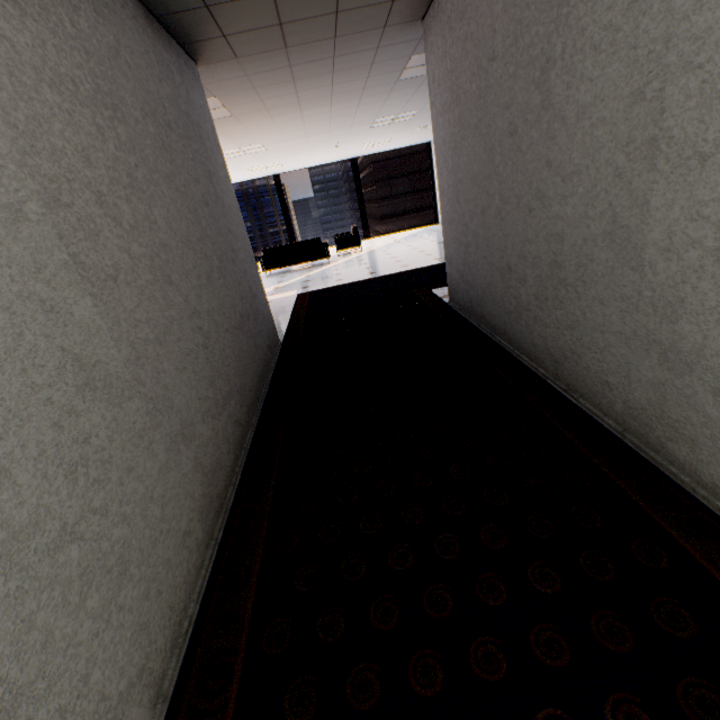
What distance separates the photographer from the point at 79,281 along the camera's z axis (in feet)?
4.32

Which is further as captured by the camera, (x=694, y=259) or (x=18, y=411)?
(x=694, y=259)

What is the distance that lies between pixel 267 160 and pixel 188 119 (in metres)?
8.07

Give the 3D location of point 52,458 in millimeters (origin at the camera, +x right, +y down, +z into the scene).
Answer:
(-900, 288, 1053)

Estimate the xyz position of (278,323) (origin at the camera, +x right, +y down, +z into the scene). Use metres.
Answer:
(-1.29, -0.58, 5.70)

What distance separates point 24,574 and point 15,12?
186cm

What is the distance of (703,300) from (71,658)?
241cm

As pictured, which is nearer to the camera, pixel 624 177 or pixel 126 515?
pixel 126 515

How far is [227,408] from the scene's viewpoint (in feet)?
8.05

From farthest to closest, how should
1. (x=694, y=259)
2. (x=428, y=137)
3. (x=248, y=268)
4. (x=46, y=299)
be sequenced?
(x=428, y=137)
(x=248, y=268)
(x=694, y=259)
(x=46, y=299)

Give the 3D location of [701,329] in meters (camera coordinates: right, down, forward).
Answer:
(1.36, -0.12, 1.44)

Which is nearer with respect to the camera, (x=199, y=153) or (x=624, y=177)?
(x=624, y=177)

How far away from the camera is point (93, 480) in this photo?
3.89ft

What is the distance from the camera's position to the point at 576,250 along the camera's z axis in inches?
81.7

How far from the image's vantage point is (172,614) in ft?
4.70

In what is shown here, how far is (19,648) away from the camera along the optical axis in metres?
0.86

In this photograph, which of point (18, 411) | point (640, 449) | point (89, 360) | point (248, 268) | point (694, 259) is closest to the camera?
point (18, 411)

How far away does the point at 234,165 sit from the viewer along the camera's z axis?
984 centimetres

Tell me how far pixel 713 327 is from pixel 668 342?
0.71 ft

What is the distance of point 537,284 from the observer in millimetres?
2570

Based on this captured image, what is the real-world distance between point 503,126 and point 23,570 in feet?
10.9

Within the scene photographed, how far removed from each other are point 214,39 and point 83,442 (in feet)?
12.0

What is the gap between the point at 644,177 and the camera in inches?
60.9
